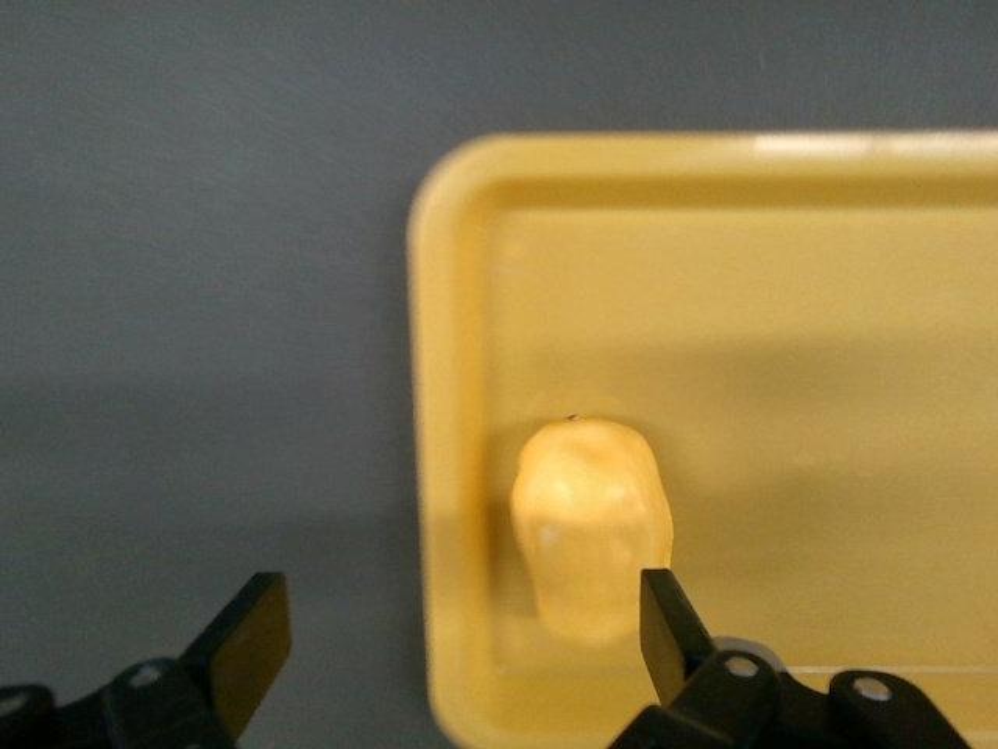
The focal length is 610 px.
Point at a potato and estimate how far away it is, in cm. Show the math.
Position in the image: (591, 523)
Endpoints: (562, 422), (626, 636)
Size in pixels = sqrt((626 - 562)^2 + (636 - 422)^2) = 223 px
True size: about 8.0 cm
Distance from the camera = focal length * true size / size in pixels = 610 * 8.0 / 223 = 21.9 cm
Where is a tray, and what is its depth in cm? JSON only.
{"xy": [782, 311], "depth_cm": 24.9}
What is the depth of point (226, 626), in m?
0.122
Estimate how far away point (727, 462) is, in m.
0.262
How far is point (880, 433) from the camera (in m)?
0.259
